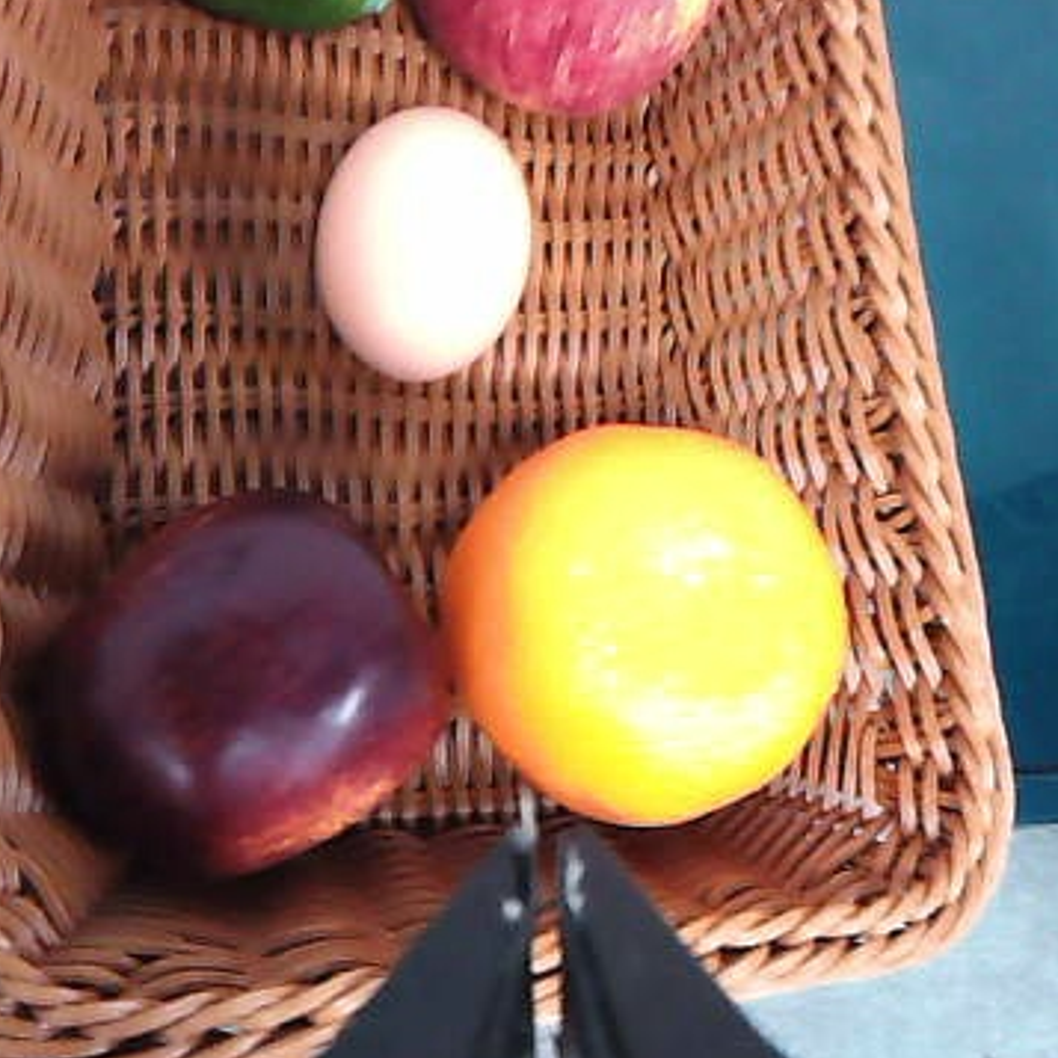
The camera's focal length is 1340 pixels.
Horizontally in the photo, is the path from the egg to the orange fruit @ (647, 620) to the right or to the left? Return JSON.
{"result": "right"}
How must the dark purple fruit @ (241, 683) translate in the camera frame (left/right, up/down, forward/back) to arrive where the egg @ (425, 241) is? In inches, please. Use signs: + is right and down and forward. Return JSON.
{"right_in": 0.9, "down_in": -3.2, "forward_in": 2.0}
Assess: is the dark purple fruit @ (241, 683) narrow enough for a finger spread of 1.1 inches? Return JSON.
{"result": false}
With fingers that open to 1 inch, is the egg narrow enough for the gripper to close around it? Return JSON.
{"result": false}
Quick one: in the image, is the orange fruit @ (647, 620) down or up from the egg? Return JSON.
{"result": "down"}
